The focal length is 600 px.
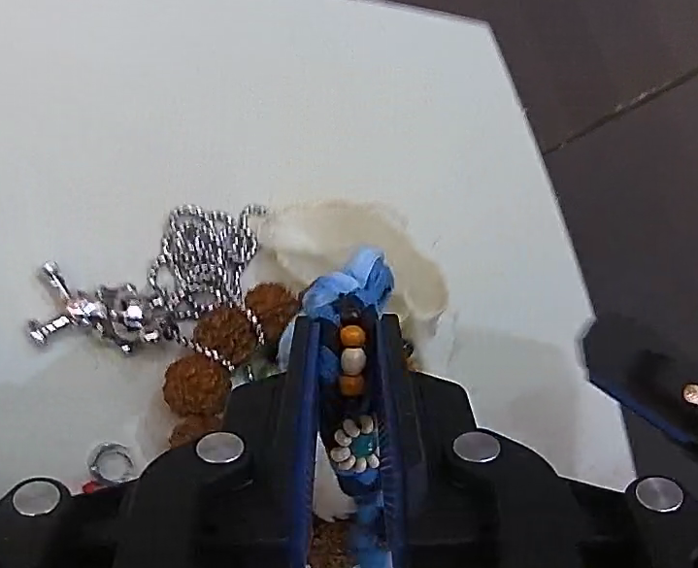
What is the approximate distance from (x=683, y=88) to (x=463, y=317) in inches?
19.29

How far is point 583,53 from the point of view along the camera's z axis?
0.642 meters

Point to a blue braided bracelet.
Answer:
(353, 424)

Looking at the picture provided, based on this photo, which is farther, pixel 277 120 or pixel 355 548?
pixel 277 120

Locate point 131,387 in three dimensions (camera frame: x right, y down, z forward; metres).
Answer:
(-0.064, 0.032, 0.168)

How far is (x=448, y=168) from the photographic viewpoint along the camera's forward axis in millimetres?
277

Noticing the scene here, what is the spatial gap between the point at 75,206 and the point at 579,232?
638mm

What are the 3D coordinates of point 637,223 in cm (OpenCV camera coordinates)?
(33.3, -6.0, 63.2)

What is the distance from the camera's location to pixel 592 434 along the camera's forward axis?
292mm

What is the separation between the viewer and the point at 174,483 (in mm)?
78

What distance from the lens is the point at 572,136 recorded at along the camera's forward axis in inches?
26.66

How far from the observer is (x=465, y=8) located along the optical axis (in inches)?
29.99

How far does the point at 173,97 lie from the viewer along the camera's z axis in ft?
0.651

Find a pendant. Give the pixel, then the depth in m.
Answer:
(138, 304), 0.172 m

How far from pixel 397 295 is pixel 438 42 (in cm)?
17.7

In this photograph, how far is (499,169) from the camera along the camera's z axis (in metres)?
0.300

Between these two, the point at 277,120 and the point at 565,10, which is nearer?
the point at 277,120

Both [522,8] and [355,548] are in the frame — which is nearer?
[355,548]

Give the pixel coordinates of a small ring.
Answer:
(109, 458)

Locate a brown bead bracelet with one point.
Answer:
(201, 377)

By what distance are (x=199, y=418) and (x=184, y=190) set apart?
77 mm

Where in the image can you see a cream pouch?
[390,256]
